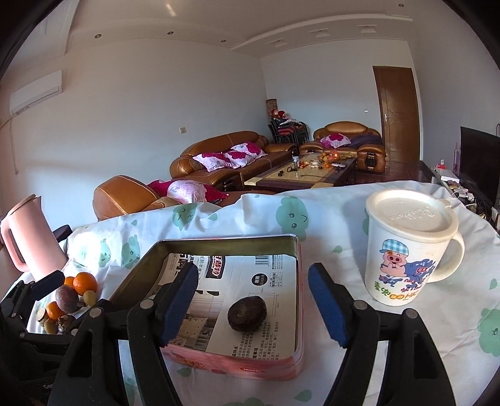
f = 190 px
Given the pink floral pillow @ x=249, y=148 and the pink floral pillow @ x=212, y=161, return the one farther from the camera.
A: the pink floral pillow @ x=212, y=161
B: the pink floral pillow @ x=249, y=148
B: the pink floral pillow @ x=249, y=148
